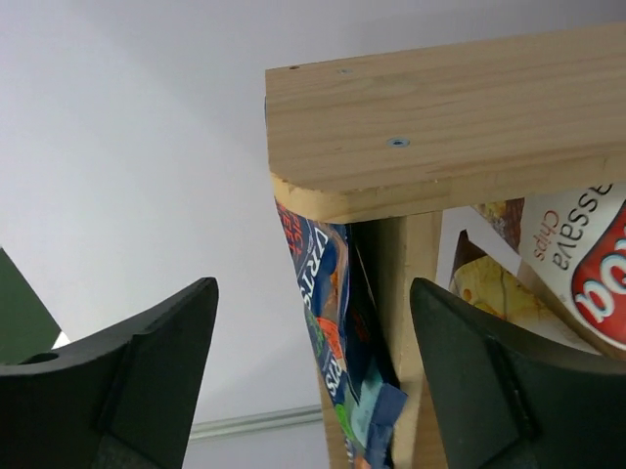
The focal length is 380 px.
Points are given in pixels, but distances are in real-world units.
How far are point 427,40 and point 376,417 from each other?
42.6cm

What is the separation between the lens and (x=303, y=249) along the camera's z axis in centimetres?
27.0

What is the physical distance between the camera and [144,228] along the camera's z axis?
1.935 feet

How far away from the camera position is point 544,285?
0.424 meters

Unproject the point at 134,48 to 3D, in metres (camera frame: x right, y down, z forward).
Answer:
(-0.213, -0.222, 0.442)

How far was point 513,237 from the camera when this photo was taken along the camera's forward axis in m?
0.312

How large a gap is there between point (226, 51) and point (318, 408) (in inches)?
30.91

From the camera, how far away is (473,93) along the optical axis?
8.40 inches

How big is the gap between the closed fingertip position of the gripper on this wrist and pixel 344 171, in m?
0.049

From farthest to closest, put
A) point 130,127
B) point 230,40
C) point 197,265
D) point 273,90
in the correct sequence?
point 197,265 → point 130,127 → point 230,40 → point 273,90

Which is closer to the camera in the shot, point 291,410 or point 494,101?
point 494,101

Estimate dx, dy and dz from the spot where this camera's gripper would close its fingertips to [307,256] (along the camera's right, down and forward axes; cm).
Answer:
(-0.4, -0.8, 10.5)

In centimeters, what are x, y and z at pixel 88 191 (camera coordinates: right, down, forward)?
(-32.9, -6.9, 54.7)

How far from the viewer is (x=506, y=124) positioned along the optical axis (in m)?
0.176

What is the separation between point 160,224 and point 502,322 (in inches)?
22.42

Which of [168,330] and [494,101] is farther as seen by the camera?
[494,101]

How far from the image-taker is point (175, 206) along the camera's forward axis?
571 millimetres

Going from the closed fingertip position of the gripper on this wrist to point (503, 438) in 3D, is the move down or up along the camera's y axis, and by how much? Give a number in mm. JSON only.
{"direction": "down", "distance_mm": 22}

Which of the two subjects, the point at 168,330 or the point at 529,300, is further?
the point at 529,300

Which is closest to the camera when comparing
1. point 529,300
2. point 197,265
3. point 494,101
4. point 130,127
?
point 494,101

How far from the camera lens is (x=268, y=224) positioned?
0.602 meters

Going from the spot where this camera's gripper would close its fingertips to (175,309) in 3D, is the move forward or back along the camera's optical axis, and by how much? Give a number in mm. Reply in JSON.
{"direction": "back", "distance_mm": 37}

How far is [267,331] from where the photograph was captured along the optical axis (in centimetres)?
74.2

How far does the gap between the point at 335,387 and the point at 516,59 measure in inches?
10.90

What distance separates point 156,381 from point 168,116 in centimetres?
46.6

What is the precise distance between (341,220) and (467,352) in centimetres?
7.1

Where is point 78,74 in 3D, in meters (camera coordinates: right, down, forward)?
(-0.286, -0.197, 0.455)
